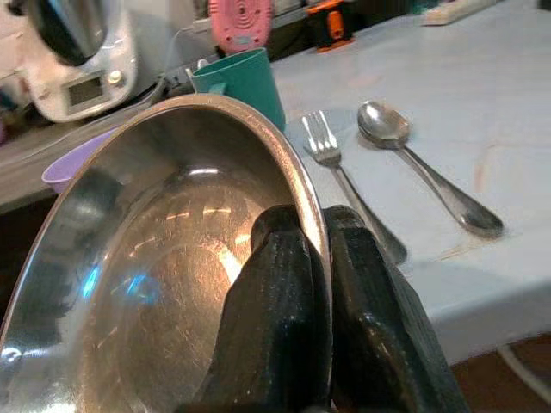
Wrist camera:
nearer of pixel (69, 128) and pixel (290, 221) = Pixel (290, 221).
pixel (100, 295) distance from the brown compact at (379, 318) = Not in view.
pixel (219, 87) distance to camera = 29.9 centimetres.
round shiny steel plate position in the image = (154, 284)
